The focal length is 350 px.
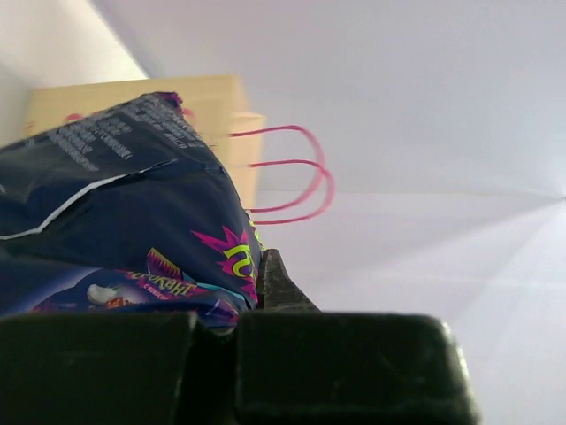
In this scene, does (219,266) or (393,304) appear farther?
(393,304)

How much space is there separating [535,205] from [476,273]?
257 mm

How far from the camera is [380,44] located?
0.55 m

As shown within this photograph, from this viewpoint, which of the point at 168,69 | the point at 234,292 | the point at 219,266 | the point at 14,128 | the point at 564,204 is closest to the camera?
the point at 234,292

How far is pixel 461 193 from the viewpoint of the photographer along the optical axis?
3.281 ft

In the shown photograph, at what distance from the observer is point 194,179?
0.470 feet

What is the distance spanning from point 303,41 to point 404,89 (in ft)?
0.72

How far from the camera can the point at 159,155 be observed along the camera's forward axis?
150 mm

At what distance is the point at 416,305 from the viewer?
3.068 feet

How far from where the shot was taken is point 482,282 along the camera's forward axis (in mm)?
919

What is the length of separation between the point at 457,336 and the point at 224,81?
2.823 ft

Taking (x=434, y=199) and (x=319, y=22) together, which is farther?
(x=434, y=199)

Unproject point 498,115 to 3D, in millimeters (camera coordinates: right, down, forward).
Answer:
(445, -201, 688)

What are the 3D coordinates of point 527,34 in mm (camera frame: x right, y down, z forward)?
(375, -271, 513)

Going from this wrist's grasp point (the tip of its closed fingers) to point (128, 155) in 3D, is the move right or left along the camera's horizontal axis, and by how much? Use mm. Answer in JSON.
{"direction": "left", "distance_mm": 59}

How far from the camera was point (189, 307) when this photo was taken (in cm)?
8.7

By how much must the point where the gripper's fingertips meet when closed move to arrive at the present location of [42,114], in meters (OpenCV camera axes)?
(-0.280, -0.141, 0.271)

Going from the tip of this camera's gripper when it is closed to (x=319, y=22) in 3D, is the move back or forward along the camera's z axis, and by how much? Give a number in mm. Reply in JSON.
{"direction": "forward", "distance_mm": 368}

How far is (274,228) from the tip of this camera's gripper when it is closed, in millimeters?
931

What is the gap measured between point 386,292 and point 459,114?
498 millimetres

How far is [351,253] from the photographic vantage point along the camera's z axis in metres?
1.01

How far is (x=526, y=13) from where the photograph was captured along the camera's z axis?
1.588 ft

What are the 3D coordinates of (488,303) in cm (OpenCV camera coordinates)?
(55.7, 22.9, 90.1)

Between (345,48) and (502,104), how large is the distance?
338 millimetres

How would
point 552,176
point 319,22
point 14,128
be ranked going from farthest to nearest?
point 552,176 → point 319,22 → point 14,128

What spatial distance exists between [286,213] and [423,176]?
40.9 cm

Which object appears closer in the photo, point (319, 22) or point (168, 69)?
point (319, 22)
